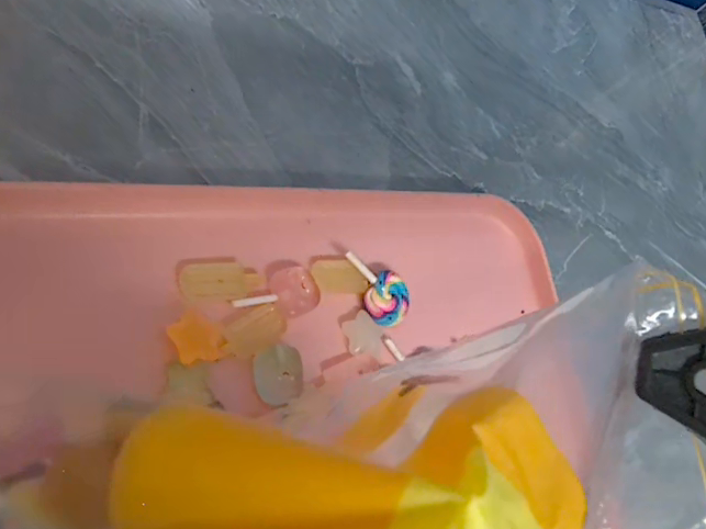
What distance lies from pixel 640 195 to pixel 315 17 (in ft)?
0.865

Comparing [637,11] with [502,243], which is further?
[637,11]

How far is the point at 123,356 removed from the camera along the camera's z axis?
0.282 m

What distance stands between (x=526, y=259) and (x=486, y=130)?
8.1 centimetres

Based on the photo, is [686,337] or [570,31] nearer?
[686,337]

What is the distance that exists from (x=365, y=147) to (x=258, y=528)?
320mm

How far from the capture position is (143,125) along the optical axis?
1.066ft

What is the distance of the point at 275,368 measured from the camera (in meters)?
0.309

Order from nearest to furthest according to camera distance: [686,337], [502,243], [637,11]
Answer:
1. [686,337]
2. [502,243]
3. [637,11]

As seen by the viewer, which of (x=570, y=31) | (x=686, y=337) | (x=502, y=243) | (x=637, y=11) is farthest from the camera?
(x=637, y=11)

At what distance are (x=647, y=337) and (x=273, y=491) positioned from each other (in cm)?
15.2

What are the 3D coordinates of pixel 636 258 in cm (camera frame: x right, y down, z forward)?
(19.5, -0.3, 48.7)

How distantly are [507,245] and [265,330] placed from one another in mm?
165

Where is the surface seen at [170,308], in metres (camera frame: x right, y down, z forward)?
(-0.069, 0.018, 0.298)

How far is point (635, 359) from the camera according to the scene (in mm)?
201

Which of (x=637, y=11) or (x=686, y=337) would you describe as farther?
(x=637, y=11)

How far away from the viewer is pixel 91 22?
33.0 centimetres

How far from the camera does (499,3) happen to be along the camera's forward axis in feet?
1.626

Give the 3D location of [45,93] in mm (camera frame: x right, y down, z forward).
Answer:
(-117, -61, 308)

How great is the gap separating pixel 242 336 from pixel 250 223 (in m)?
0.050

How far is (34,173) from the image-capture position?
0.294m

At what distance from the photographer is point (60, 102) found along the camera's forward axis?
1.016 ft

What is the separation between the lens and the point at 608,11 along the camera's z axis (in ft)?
1.883
